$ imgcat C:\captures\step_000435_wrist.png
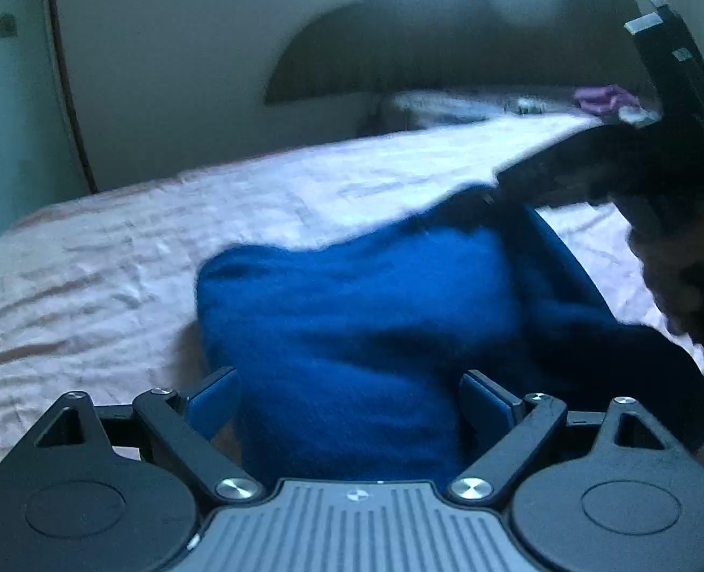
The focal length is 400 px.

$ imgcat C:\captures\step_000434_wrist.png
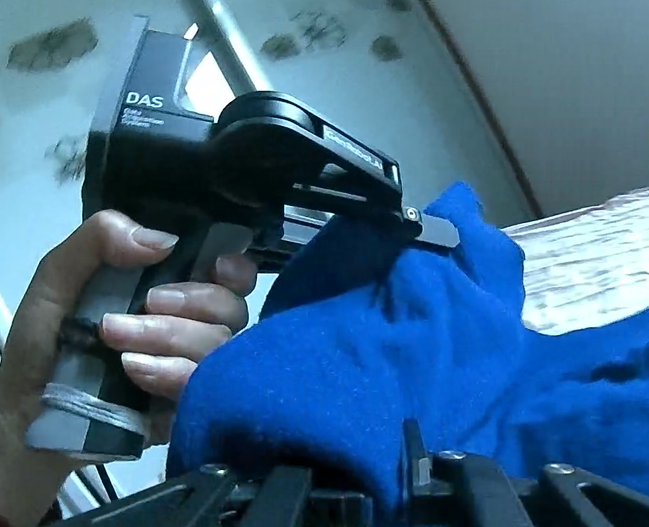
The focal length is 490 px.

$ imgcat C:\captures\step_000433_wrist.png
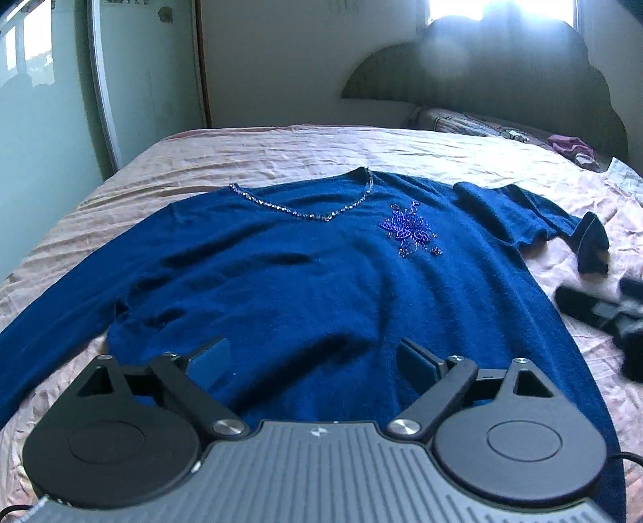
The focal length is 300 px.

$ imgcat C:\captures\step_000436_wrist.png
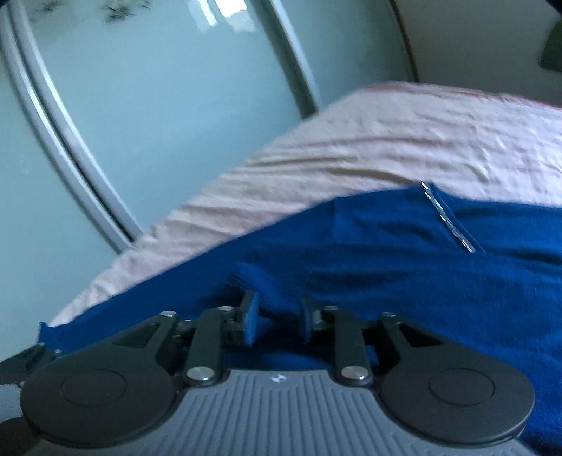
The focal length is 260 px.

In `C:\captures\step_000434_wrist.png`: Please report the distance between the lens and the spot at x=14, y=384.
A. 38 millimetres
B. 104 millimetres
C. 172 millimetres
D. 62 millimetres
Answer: C
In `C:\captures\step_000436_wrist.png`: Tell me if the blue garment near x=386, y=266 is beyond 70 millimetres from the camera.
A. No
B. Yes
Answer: B
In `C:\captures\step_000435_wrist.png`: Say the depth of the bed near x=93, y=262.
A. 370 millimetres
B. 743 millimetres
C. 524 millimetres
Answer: A
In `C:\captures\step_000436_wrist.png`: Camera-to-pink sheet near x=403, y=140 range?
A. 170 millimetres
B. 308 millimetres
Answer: B
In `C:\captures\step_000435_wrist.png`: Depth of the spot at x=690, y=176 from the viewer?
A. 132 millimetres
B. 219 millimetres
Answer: A
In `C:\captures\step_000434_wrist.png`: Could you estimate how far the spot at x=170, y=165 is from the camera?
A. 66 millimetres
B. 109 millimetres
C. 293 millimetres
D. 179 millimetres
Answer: D
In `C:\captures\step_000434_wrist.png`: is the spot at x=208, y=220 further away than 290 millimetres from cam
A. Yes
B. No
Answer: B
